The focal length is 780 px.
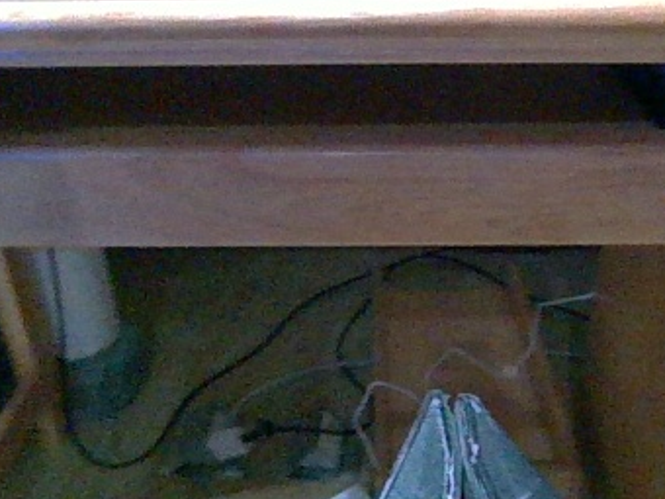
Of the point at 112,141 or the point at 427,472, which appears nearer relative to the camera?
the point at 427,472

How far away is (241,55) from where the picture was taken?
30.6 cm

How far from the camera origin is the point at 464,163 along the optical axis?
0.322 meters

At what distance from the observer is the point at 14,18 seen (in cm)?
30.8

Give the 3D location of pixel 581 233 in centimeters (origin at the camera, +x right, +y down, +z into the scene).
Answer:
(10.9, -0.7, 33.5)

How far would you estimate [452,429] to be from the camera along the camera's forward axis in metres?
0.090

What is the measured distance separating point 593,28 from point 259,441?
94.0 cm

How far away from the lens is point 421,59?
0.989ft

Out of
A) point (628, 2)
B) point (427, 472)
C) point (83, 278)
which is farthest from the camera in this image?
point (83, 278)

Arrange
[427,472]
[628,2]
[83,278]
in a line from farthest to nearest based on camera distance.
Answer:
[83,278] → [628,2] → [427,472]

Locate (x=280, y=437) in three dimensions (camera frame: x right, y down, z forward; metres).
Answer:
(-0.074, 0.272, 1.137)

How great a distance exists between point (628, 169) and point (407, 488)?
27.1cm

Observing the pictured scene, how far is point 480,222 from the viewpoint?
0.335m

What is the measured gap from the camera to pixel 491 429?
9.1cm

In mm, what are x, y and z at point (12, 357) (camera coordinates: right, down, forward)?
(-437, 147, 1093)

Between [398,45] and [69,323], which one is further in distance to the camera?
[69,323]

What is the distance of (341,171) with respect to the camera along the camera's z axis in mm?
328

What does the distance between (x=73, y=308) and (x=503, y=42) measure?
3.009 ft

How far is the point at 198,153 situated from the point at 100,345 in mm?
880

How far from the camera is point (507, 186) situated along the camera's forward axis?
325mm

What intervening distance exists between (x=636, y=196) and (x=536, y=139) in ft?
0.165

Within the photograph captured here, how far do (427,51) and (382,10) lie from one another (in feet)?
0.076
